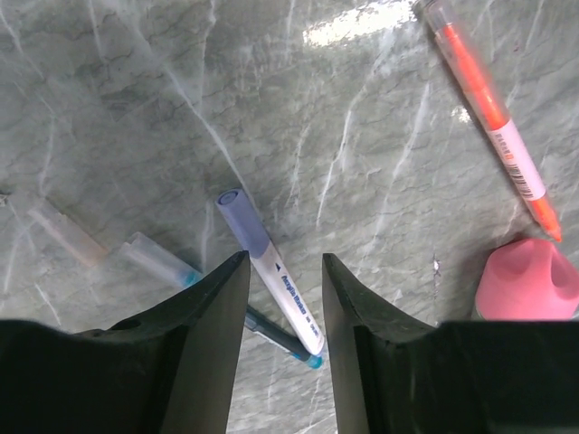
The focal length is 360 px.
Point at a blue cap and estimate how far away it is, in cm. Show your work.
Pixel: (238, 212)
Endpoints: (232, 230), (257, 215)
Size in the image = √((257 − 232)² + (230 − 215)²) = 29 px
Real size ≈ 1.2 cm
Depth = focal length × real size ÷ size in the image = 360 × 1.2 ÷ 29 = 14.9 cm
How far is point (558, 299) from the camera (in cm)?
15.9
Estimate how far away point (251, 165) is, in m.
0.143
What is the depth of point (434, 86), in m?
0.133
